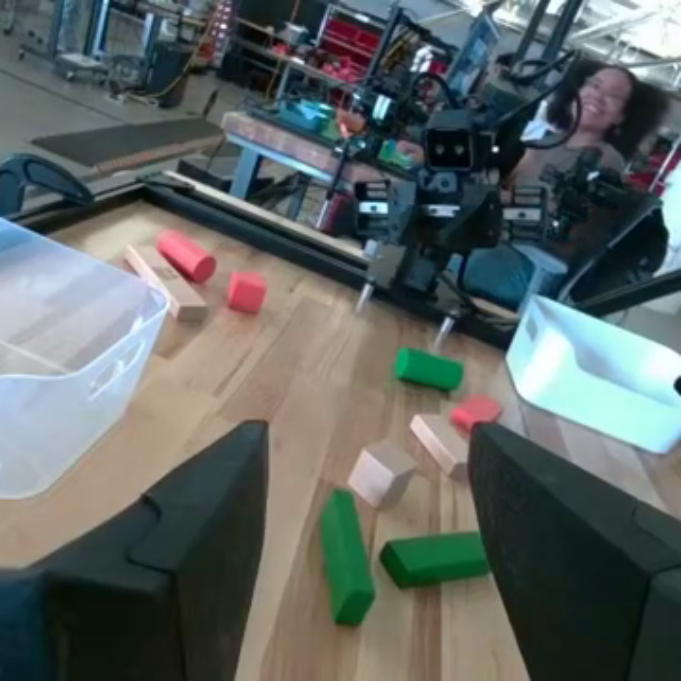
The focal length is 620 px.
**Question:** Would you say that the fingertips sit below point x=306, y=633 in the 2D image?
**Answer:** No.

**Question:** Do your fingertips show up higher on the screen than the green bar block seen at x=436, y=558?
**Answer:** Yes.

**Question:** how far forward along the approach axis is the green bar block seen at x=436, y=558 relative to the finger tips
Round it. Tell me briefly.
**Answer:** 20 centimeters more.

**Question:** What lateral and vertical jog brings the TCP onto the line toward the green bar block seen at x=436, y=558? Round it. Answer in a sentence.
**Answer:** I'd say 6 centimeters right and 19 centimeters down.

